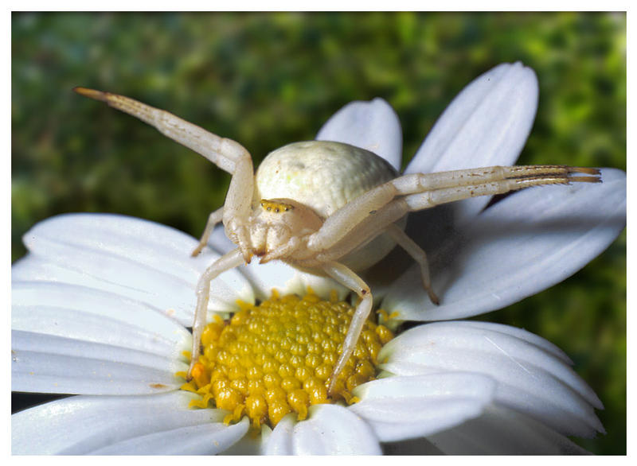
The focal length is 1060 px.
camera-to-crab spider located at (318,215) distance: 4.7cm
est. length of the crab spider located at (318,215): 2.4cm
